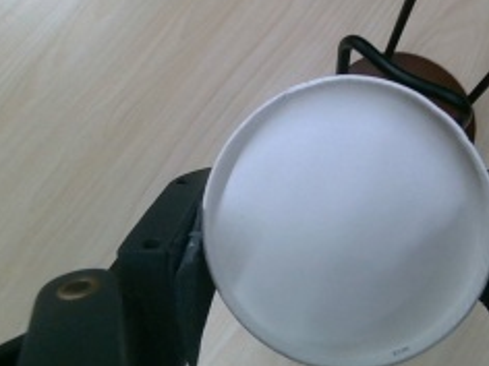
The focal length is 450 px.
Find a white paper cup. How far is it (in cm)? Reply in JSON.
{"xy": [351, 220], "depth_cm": 8.4}
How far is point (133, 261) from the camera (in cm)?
6.9
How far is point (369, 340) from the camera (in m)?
0.081
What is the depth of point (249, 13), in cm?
35.3
